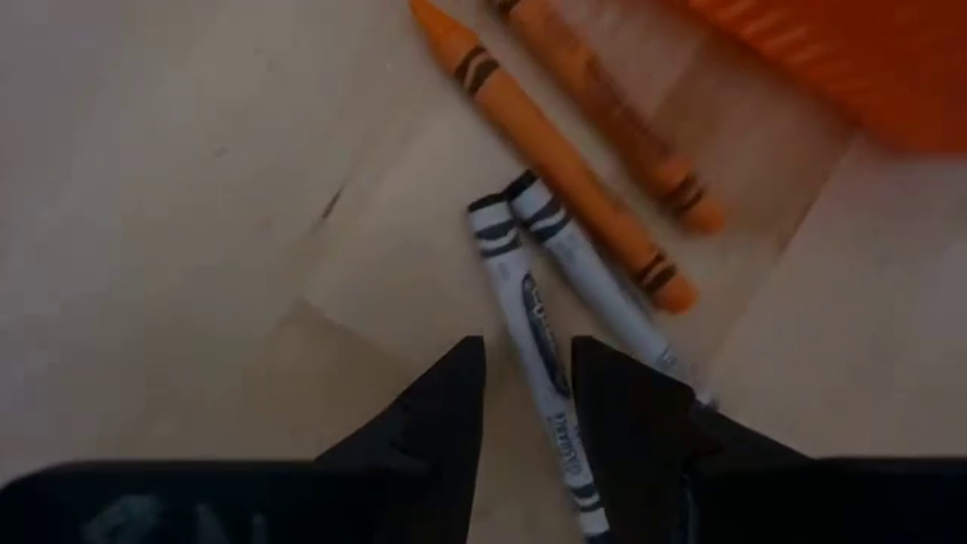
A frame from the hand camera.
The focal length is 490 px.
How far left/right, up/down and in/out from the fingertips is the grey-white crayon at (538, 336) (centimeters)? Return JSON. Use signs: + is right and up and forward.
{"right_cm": 0.1, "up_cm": 0.7, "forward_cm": -0.2}
